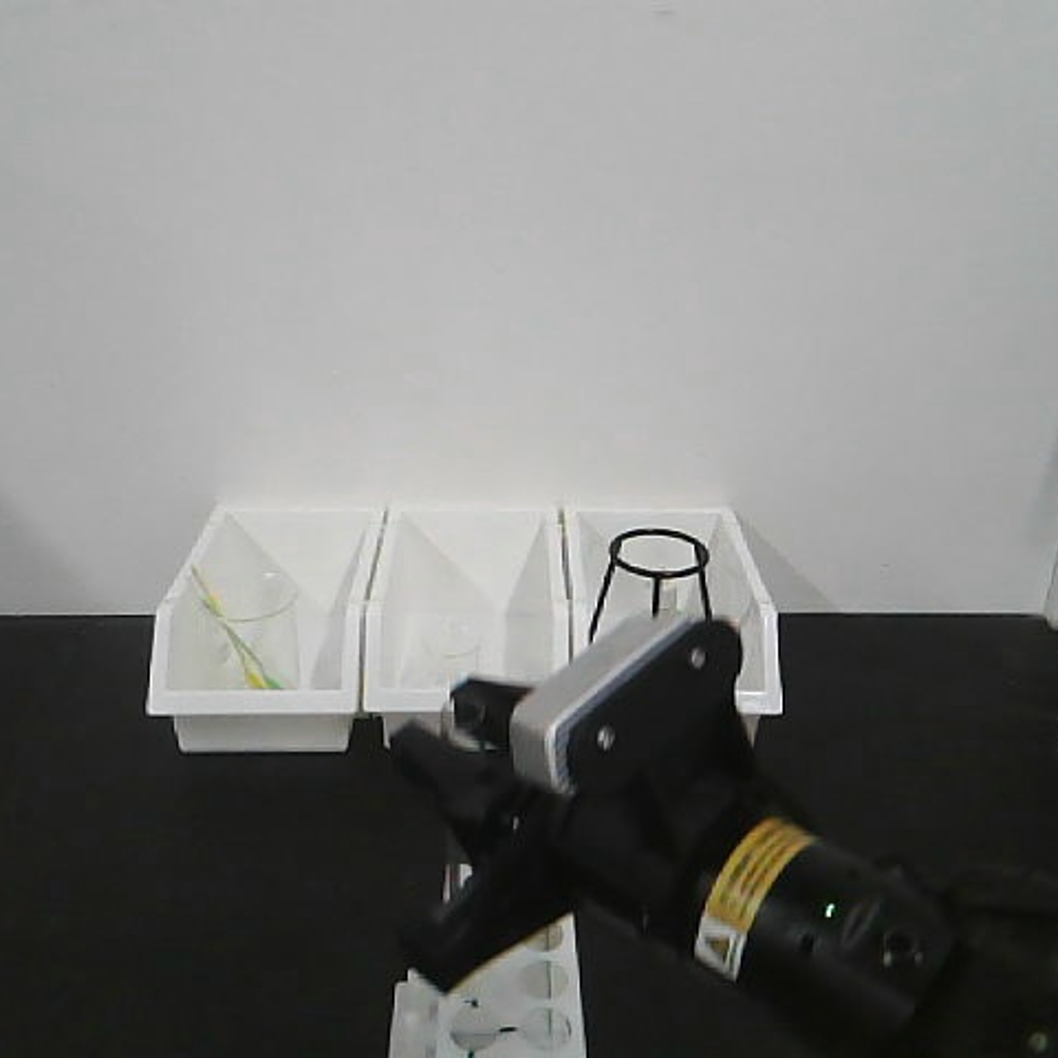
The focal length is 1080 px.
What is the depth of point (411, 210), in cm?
88.6
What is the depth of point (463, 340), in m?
0.933
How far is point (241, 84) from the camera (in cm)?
85.1
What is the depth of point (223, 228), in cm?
89.3
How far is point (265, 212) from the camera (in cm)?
88.5
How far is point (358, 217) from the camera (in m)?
0.886
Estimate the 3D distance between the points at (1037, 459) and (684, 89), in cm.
46.1
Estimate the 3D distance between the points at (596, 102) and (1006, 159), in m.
0.335
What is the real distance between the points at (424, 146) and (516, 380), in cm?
20.7
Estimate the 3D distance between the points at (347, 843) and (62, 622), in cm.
43.8
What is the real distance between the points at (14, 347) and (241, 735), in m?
0.400
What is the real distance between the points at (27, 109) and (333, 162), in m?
0.241
